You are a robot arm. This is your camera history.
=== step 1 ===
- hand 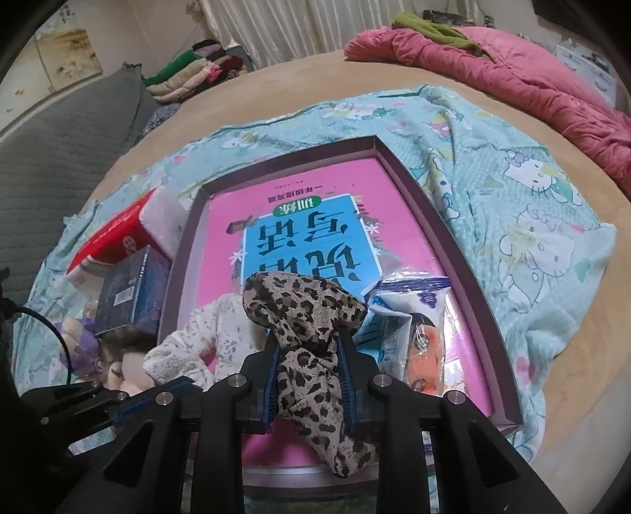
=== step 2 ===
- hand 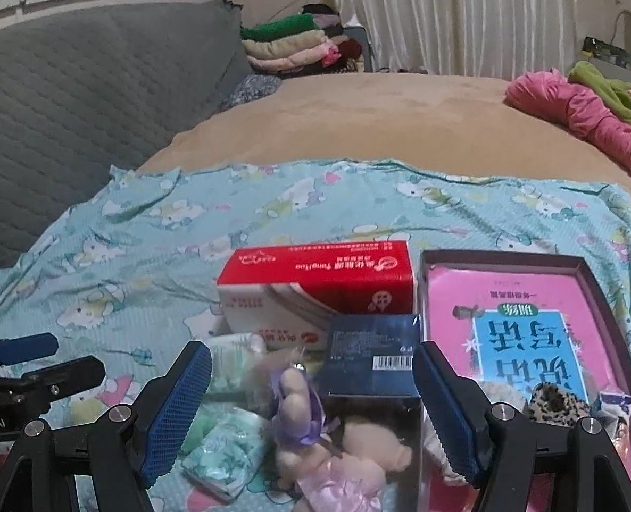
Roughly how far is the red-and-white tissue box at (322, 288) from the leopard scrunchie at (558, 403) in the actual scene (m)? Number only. 0.219
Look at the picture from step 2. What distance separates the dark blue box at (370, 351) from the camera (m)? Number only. 0.234
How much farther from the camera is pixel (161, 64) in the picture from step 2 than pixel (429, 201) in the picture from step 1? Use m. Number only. 0.780
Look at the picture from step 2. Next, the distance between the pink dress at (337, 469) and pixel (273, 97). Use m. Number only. 1.354
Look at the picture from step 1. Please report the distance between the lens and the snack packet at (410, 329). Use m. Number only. 0.118
